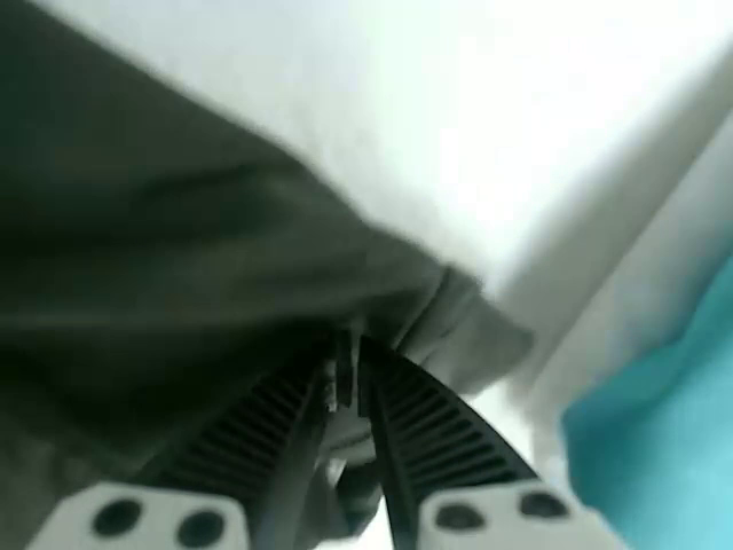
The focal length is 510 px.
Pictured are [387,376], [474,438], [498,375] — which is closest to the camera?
[474,438]

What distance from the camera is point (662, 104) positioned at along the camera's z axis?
127 mm

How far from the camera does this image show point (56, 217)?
122mm

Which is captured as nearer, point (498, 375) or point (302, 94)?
point (302, 94)

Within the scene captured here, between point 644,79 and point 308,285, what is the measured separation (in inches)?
3.77

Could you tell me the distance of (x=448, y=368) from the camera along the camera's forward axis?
14.3 centimetres

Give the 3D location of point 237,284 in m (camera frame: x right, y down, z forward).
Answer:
(-0.035, 0.002, 0.129)

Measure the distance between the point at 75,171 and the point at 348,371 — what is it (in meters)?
0.079

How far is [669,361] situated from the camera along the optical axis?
108mm

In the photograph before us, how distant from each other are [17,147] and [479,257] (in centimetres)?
11.2

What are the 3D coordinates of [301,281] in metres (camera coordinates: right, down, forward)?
(-0.020, 0.001, 0.131)

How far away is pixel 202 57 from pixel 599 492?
0.128 meters

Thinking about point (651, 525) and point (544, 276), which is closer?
point (651, 525)

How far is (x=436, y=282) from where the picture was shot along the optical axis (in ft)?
0.440

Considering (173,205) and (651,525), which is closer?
(651,525)

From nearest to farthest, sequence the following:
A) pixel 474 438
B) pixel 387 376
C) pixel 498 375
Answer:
1. pixel 474 438
2. pixel 387 376
3. pixel 498 375

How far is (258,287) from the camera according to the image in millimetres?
130

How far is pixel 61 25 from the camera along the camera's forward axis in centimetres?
11.2

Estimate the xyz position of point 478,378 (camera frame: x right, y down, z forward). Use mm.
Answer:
(28, 29, 145)

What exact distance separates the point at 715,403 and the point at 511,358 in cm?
5.3

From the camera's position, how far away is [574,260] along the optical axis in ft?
0.452

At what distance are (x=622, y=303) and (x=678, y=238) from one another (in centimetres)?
2.0

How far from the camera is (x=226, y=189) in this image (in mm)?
125
